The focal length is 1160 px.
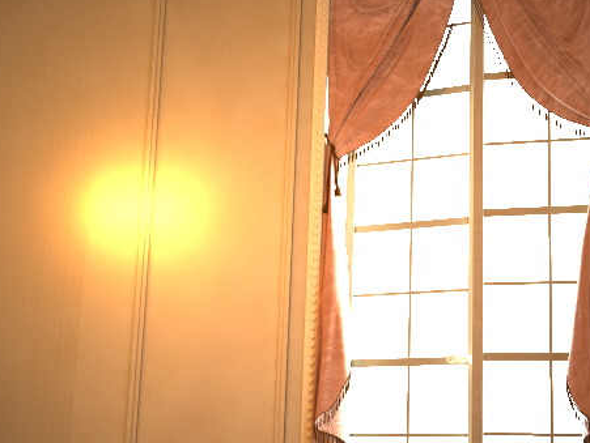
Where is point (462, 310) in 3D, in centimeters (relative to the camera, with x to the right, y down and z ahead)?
(73, 39, 504)

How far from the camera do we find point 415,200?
5.27m

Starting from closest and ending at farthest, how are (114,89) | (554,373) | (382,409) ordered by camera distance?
(554,373), (382,409), (114,89)

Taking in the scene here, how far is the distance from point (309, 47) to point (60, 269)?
1521mm

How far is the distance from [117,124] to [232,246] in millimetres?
801

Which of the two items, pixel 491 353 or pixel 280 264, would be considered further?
pixel 280 264

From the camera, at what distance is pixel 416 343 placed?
201 inches

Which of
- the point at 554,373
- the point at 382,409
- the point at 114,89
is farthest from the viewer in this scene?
the point at 114,89

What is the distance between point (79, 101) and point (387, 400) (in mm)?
1983

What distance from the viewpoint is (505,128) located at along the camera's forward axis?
5.04m

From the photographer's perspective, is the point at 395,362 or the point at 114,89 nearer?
the point at 395,362

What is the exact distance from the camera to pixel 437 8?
205 inches

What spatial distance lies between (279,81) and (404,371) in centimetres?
145

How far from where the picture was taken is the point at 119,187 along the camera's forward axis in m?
5.35

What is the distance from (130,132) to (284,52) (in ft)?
2.64

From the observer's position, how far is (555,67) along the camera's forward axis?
4.84 metres

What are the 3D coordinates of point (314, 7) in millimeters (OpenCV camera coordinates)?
(93, -1000, 5431)

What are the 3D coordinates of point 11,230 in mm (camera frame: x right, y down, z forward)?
(-1277, 42, 5278)

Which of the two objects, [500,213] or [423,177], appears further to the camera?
[423,177]

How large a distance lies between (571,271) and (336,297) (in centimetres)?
99

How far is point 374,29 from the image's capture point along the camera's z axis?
526 cm

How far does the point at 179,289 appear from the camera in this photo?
17.1 ft

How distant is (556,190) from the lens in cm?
490
